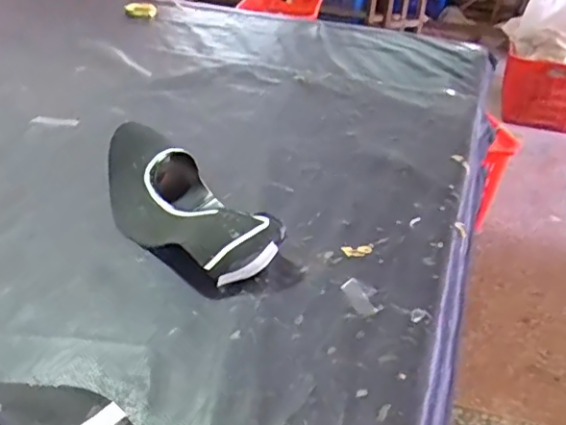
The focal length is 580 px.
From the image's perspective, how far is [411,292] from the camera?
50.9cm

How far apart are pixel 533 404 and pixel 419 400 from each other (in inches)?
46.85

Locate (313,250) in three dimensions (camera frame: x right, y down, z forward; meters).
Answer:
(0.030, 0.037, 0.560)

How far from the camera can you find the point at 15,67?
0.96m

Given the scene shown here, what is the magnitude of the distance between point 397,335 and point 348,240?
13.4 cm

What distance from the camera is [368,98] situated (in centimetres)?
88.0

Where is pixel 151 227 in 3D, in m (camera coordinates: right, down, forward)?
(-0.131, 0.015, 0.577)

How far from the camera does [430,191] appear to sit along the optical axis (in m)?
0.64

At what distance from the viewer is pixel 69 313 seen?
48.4 centimetres

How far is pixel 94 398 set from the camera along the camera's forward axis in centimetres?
40.8

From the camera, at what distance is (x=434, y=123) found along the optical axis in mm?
792

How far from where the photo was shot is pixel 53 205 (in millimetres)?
606

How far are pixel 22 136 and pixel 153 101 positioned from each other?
0.18 m

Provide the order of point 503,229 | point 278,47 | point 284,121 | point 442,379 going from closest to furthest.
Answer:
point 442,379, point 284,121, point 278,47, point 503,229

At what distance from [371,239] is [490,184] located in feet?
5.01

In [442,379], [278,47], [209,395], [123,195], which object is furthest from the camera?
[278,47]

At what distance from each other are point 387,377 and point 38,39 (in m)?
0.97

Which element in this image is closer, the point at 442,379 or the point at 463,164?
the point at 442,379

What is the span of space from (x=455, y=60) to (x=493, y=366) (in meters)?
0.81

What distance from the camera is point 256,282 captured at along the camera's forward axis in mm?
514

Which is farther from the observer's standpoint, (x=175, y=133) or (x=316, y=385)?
(x=175, y=133)

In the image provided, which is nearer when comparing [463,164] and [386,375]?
[386,375]

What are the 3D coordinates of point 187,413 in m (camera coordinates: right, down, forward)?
(-0.066, 0.139, 0.401)
